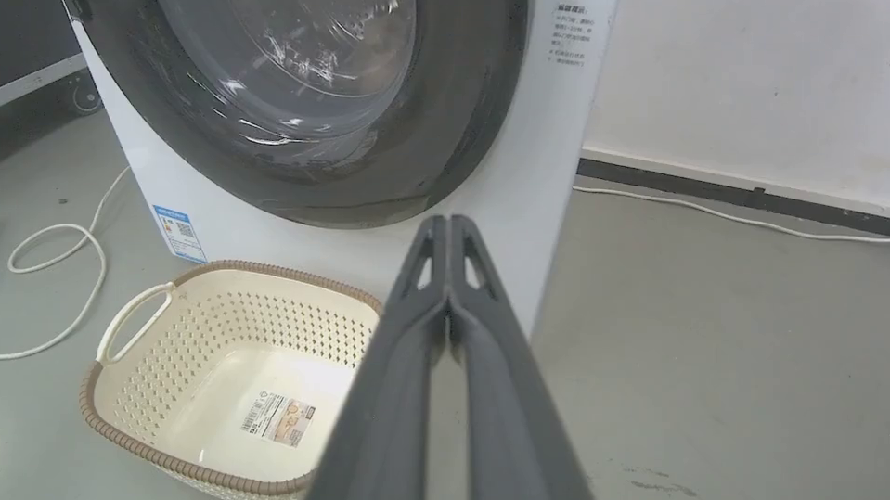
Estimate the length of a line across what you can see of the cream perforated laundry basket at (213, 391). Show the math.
Physical size ≈ 25.5 cm
Endpoints: (177, 478), (267, 265)
Apparent size = √((267 − 177)² + (478 − 265)²) = 231 px
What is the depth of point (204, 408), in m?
0.592
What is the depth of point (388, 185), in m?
0.457
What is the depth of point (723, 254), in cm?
85.1
